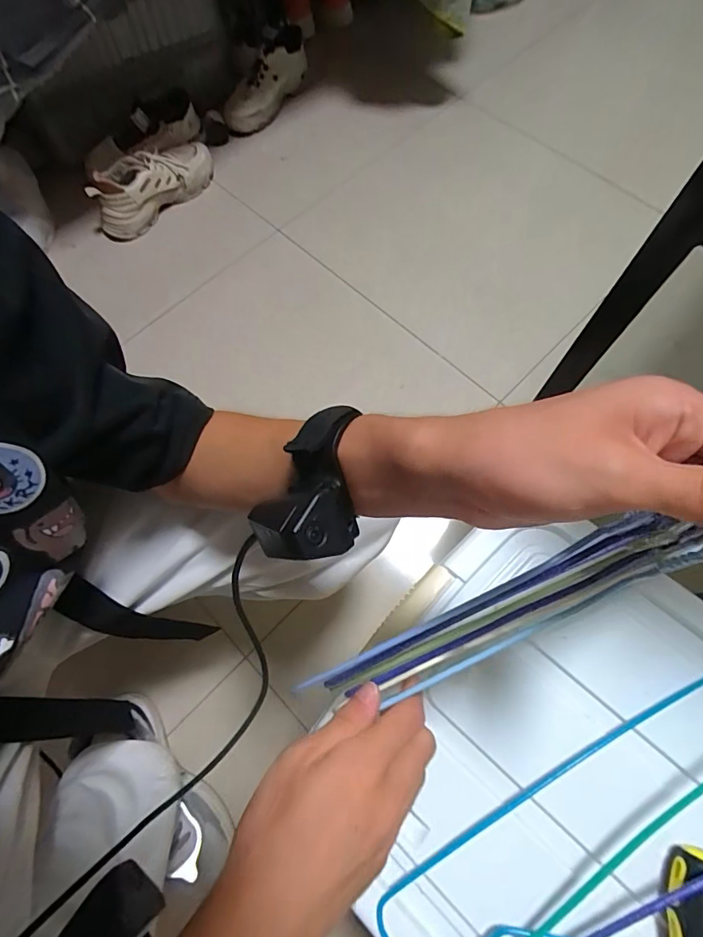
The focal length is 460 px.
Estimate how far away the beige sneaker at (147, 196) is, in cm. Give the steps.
Edges: (99, 222), (211, 153)
Physical size across the line of sight ≈ 27.7 cm
Size in pixels = √((211 - 99)² + (222 - 153)²) = 132 px
Distance from the camera = focal length · physical size / size in pixels = 460 · 27.7 / 132 = 96.5 cm
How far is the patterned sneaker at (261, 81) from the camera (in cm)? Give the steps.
Edges: (300, 28), (231, 133)
Physical size across the line of sight ≈ 29.3 cm
Size in pixels = √((300 - 231)² + (133 - 28)²) = 126 px
Distance from the camera = focal length · physical size / size in pixels = 460 · 29.3 / 126 = 107.0 cm
